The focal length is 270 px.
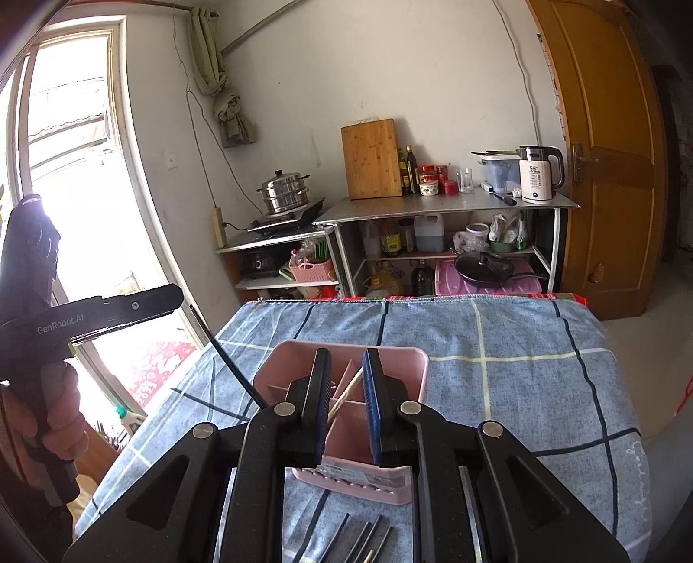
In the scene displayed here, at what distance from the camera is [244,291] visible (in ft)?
5.31

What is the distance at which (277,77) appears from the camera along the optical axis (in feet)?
4.03

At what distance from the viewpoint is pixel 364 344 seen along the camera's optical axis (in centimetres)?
43.7

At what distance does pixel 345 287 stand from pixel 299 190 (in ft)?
1.86

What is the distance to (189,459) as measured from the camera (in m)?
0.05

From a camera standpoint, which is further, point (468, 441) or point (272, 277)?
point (272, 277)

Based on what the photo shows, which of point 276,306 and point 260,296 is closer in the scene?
point 276,306

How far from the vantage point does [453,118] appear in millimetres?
1115

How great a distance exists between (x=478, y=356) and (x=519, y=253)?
115.5 centimetres

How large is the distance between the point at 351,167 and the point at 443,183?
1.712 ft

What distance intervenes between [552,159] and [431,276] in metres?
0.95

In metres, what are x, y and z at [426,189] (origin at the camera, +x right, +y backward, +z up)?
(0.409, -1.224, 0.510)

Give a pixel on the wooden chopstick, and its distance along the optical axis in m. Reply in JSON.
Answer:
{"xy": [346, 394], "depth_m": 0.203}

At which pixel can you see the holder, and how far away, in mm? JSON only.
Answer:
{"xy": [403, 360], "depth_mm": 217}

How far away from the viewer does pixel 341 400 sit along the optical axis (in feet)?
0.66

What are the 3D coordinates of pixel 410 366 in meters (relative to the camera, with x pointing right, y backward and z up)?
(0.055, -0.214, -0.064)

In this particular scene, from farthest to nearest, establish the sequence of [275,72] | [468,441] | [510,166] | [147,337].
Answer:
[147,337], [275,72], [510,166], [468,441]

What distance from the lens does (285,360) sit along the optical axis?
26.0 centimetres

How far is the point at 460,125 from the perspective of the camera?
3.689ft
